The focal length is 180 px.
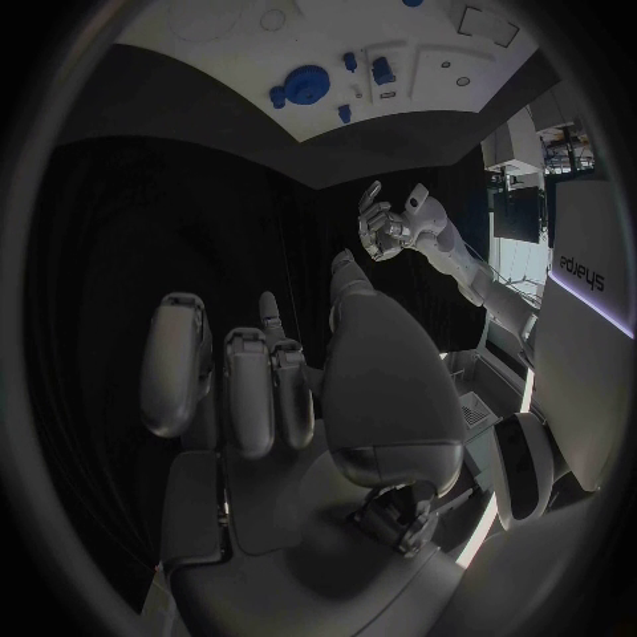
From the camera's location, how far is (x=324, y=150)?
38.3 cm

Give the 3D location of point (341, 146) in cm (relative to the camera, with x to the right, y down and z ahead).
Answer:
(6.9, -34.8, 37.2)

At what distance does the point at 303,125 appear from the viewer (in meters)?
0.256

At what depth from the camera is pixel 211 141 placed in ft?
0.723

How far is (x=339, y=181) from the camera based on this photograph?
659 millimetres

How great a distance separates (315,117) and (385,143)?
0.789 feet

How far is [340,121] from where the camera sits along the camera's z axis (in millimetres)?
261

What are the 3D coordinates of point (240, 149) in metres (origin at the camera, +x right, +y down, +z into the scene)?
(-0.150, -0.273, 0.282)

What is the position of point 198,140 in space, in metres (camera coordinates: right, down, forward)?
(-0.196, -0.239, 0.203)

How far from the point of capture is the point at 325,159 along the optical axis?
1.450 ft

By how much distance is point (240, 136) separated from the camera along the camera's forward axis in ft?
0.788

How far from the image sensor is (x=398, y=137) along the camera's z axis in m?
0.326

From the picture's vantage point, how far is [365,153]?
1.377ft
